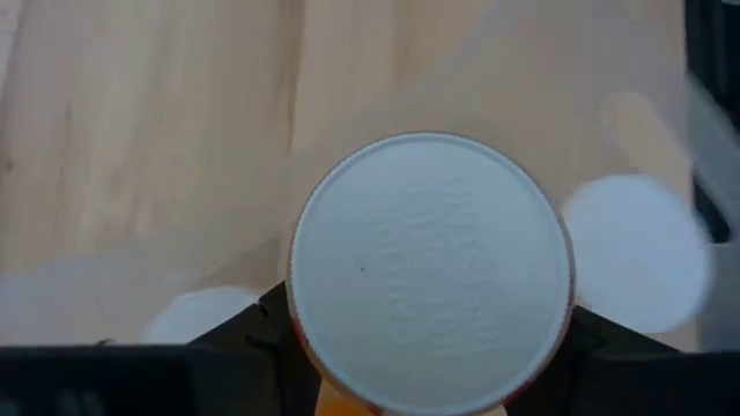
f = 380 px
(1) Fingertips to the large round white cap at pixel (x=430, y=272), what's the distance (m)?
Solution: 0.05
